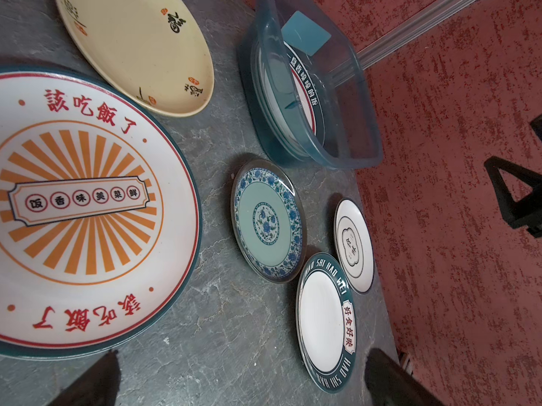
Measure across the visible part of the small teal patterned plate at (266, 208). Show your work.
Physical span ≈ 15.0 cm
Edge pixels: (253, 160), (283, 281)
Span in pixels = √((283 - 253)² + (281 - 160)²) = 125 px
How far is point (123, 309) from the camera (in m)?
0.182
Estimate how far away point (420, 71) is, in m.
0.599
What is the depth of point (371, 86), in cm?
67.5
